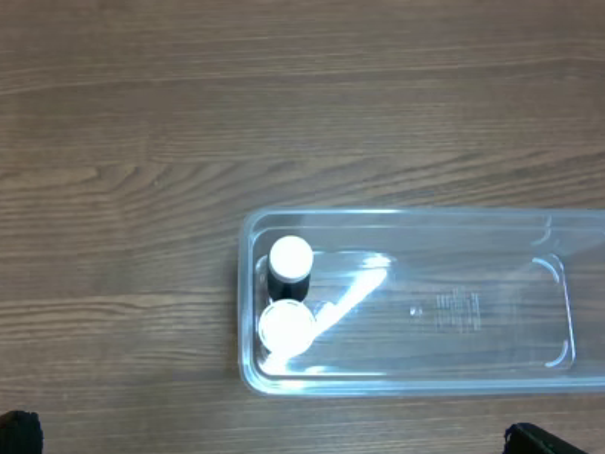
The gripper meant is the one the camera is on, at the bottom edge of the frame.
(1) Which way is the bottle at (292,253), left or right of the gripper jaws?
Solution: right
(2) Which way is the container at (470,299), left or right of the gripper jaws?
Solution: right
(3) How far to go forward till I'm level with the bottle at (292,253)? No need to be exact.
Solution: 22 cm
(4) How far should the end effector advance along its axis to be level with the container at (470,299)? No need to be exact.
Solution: 32 cm
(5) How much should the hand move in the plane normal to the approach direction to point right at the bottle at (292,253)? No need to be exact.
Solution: right by 2 cm / down by 6 cm
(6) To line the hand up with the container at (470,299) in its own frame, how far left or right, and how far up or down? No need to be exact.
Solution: right by 19 cm / down by 15 cm
